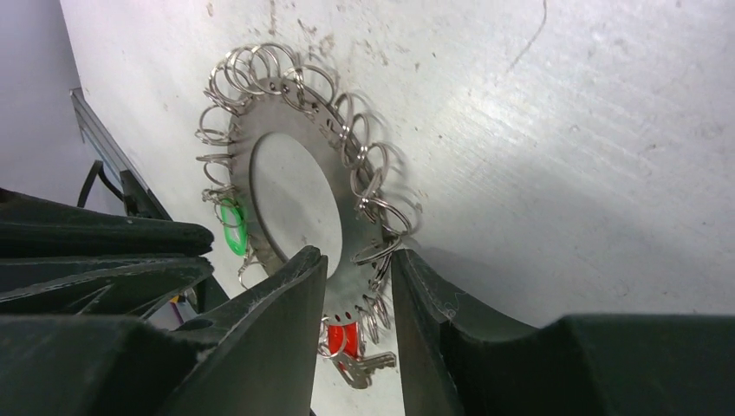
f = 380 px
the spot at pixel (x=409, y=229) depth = 153 millimeters.
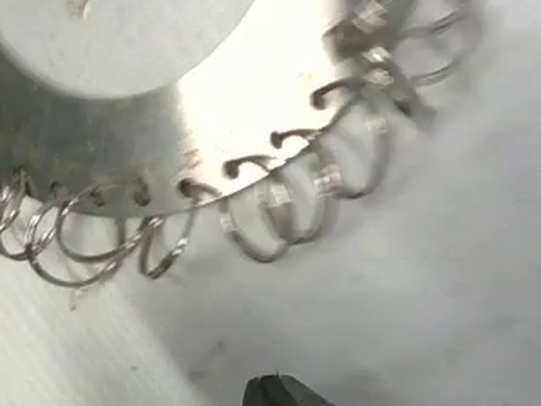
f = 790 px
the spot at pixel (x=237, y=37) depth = 168 millimeters.
